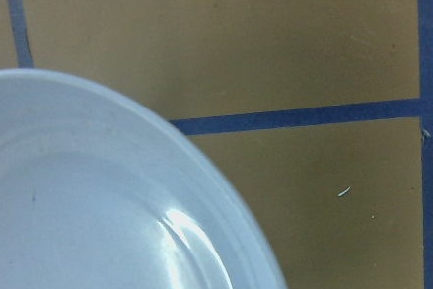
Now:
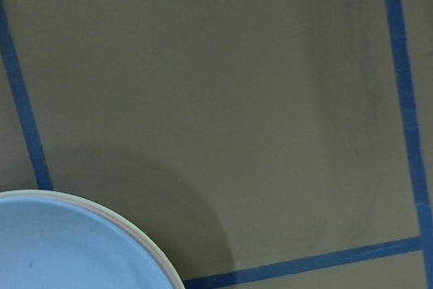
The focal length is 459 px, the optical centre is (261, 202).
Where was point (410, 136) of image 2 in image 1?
[15, 23]
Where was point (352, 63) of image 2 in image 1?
out of view
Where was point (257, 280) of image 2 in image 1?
out of view
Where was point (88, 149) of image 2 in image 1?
out of view
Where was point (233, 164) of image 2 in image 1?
out of view
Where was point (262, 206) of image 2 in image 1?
out of view
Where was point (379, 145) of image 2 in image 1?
out of view
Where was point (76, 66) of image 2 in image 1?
out of view
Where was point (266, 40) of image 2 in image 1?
out of view
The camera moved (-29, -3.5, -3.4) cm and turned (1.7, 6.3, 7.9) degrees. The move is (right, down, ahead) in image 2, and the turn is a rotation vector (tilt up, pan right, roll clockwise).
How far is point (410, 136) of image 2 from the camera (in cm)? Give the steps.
Same point in image 1: (15, 23)
Lens distortion: small
With the camera's turn undone = (15, 23) rotated by (-1.7, -6.3, -7.9) degrees = (-75, 67)
Shift in x = -75 - 410 = -485 px
Pixels from centre = -75 - 261 = -336 px
Depth = (focal length * move right - pixels from centre * move ahead) / shift = (459 * (-29) - (-336) * (-3.4)) / (-485) = (-13311 - 1142.4) / (-485) = -14453.4 / (-485) = 29.8 cm
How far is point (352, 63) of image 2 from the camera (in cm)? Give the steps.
Same point in image 1: out of view, so can't triangulate
Estimated depth: about 28.9 cm
